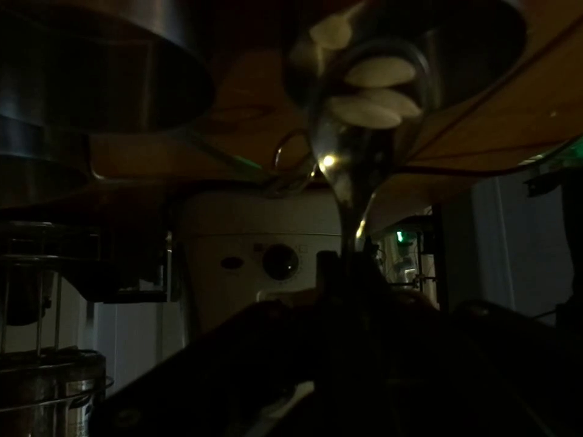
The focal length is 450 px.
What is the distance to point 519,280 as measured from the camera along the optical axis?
2061 mm

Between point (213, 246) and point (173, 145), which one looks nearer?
point (173, 145)

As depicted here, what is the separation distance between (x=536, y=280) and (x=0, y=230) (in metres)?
2.096

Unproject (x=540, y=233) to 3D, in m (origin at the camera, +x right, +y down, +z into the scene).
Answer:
(1.085, 0.068, 2.009)

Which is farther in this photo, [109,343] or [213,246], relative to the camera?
[109,343]

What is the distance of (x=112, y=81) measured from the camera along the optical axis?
139 millimetres

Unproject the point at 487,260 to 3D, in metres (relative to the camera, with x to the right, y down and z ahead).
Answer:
(0.942, 0.204, 2.199)

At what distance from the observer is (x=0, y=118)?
13.0 centimetres

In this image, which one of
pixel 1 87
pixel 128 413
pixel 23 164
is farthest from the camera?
pixel 23 164

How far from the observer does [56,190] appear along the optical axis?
0.612 ft

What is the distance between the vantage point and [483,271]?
2206 mm

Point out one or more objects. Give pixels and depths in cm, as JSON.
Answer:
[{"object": "round metal cup", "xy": [473, 55], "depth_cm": 12.3}, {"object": "metal spoon", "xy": [355, 185], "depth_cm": 14.1}]

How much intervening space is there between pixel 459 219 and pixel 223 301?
2214mm

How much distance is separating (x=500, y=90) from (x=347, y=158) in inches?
3.71

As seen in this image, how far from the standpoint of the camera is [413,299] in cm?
13.0

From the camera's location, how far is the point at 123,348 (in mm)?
1613

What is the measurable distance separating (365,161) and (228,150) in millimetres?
134

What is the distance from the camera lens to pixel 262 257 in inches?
12.48
